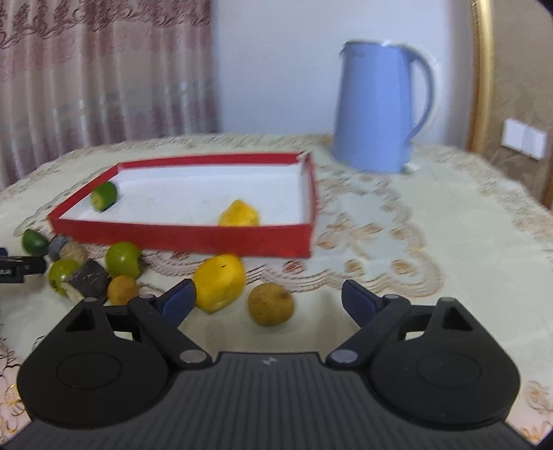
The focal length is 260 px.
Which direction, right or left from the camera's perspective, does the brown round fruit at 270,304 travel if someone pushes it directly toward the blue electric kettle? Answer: Right.
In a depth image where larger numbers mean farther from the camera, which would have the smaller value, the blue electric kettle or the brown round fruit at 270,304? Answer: The brown round fruit.
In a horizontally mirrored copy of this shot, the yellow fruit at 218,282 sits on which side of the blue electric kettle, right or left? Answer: Right.
